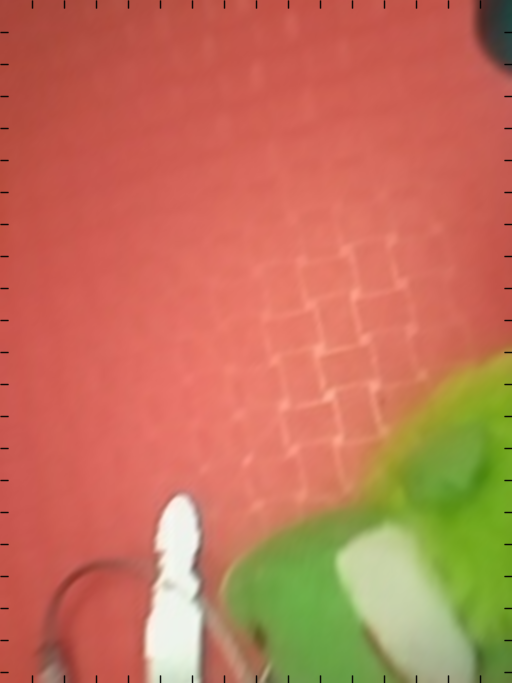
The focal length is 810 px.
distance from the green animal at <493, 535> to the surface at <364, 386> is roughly four centimetres
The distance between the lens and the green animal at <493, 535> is ten centimetres.
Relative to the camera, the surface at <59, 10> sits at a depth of sixteen centimetres.
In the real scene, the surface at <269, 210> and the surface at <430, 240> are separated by three centimetres, point to point.
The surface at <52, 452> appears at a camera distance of fifteen centimetres.
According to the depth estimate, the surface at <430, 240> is fourteen centimetres from the camera.
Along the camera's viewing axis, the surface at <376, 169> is fourteen centimetres out.
